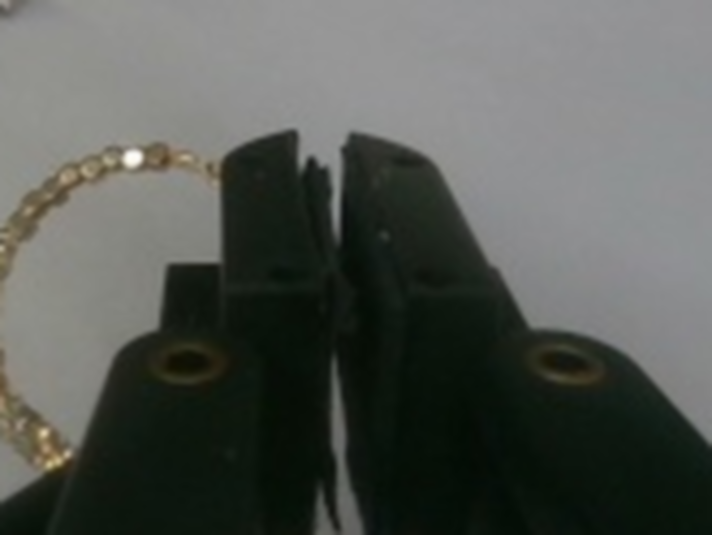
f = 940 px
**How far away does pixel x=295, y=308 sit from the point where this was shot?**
8.0 cm

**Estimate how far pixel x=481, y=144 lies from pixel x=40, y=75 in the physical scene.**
10.3 cm

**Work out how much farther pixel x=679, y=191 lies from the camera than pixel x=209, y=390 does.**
14.3 cm

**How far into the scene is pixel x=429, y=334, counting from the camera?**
7.8 cm

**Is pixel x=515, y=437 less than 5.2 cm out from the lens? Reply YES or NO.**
NO

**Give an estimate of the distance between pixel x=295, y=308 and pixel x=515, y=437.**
2.1 cm

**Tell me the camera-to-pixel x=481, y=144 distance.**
21.4 cm

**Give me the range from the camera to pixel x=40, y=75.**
21.1 cm

